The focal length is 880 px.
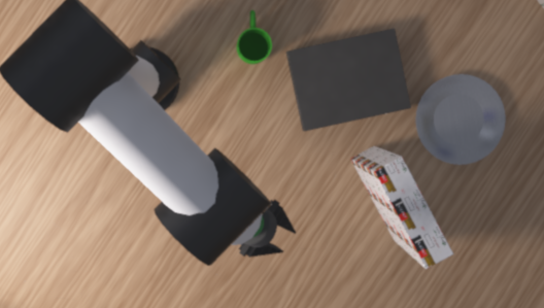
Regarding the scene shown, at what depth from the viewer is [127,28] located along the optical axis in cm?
170.7

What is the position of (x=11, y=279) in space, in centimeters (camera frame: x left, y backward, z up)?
(51.4, -173.0, -24.8)

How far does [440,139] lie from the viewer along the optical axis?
1747 mm

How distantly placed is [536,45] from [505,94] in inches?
4.49

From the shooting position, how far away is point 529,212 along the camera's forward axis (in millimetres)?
1773

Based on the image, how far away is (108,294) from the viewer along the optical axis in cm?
174.2

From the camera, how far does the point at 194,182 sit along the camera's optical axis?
1069 millimetres

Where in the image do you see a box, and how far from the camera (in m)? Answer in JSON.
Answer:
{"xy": [402, 205], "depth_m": 1.469}

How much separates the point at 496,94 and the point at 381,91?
233 mm

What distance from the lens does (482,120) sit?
1.750 metres

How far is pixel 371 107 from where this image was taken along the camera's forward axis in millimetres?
1697

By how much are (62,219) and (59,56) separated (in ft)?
2.829

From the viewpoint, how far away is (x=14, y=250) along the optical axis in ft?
5.665

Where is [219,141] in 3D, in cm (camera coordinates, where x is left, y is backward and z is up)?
(10.3, -173.2, 2.5)

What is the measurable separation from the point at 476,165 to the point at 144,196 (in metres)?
0.664
